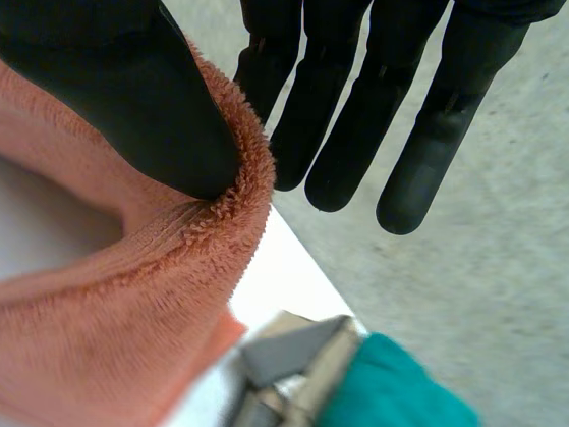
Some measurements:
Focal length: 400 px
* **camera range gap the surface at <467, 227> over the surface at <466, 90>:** 0.515 metres
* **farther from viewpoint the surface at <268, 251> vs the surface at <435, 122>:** the surface at <268, 251>
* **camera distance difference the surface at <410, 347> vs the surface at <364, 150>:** 0.571 metres
